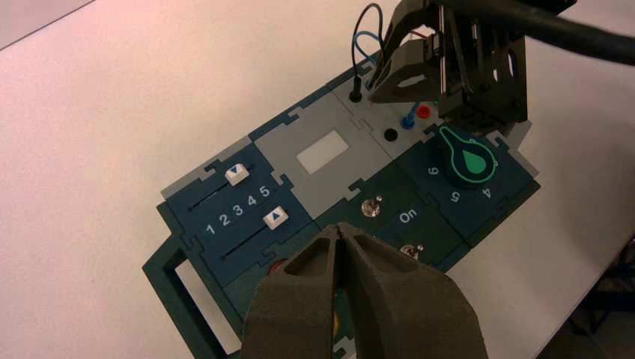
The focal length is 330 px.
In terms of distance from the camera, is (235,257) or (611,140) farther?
(611,140)

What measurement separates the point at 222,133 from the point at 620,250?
1.660 feet

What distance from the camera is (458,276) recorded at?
0.37m

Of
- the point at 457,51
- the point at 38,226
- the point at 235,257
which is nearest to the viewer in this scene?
the point at 457,51

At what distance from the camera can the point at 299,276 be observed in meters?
0.09

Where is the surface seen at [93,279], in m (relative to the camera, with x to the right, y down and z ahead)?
(-0.250, 0.111, 0.360)

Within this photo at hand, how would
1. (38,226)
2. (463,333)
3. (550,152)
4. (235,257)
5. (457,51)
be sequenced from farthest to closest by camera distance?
(550,152) > (38,226) > (235,257) > (457,51) > (463,333)

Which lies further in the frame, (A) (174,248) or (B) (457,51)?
(A) (174,248)

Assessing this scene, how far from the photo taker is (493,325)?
1.162ft

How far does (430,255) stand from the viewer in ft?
0.96

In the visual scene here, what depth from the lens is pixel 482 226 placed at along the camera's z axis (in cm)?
30.1

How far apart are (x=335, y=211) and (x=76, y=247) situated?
0.31 metres

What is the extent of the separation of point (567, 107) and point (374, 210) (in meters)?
0.35

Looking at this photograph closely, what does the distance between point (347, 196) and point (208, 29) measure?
34.2 centimetres

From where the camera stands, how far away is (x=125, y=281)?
0.36 meters

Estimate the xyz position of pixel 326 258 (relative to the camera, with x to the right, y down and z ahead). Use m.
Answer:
(0.003, 0.024, 0.100)

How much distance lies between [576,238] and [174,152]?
1.651ft

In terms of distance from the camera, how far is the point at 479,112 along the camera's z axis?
0.555ft

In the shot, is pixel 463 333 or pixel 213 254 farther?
pixel 213 254

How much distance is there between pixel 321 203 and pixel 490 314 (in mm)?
233

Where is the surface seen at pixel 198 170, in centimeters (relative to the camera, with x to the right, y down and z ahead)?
(-11.4, -1.0, 31.3)

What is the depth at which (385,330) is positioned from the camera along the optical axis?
7.4cm

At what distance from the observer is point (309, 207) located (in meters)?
0.30
